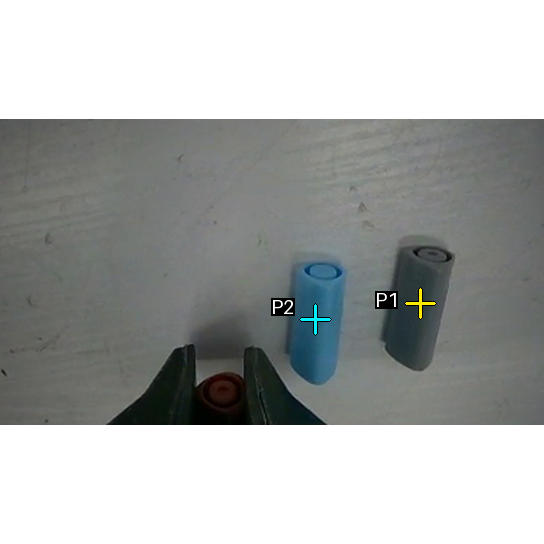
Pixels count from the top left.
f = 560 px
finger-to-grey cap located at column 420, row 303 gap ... 5.2 centimetres
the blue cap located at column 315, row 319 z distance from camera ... 13.9 centimetres
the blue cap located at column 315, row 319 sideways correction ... right 2.4 centimetres
